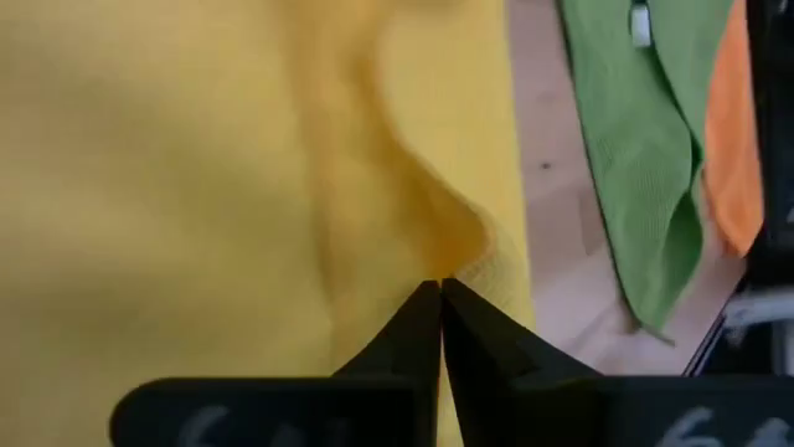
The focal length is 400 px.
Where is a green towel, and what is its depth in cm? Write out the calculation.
Location: (643, 140)
Opposite edges: (645, 49), (645, 327)
Span in pixels = 327 - 49 = 278 px
True span: about 17.7 cm
Depth = focal length * true span / span in pixels = 400 * 17.7 / 278 = 25.5 cm
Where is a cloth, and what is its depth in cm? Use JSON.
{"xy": [735, 194], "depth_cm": 37.6}
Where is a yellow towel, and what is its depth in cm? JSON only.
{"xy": [261, 155], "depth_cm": 10.2}
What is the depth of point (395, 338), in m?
0.070
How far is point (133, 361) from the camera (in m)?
0.084
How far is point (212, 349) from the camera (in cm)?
9.4
